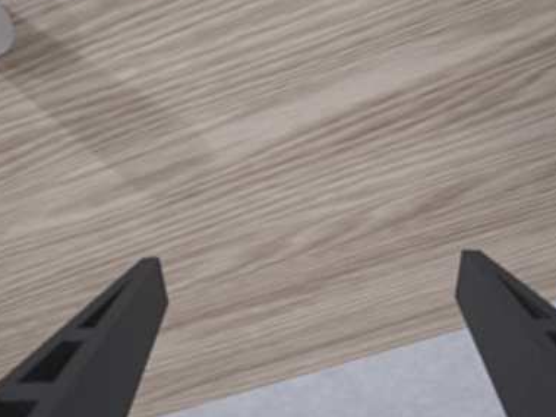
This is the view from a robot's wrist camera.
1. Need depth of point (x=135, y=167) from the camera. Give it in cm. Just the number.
38.6
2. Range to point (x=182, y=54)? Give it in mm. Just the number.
336
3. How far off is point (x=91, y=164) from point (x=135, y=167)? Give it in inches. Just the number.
1.5
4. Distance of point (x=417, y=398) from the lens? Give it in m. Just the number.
1.940
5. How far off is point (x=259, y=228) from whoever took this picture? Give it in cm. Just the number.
41.9
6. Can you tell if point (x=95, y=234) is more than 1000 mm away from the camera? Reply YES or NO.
NO
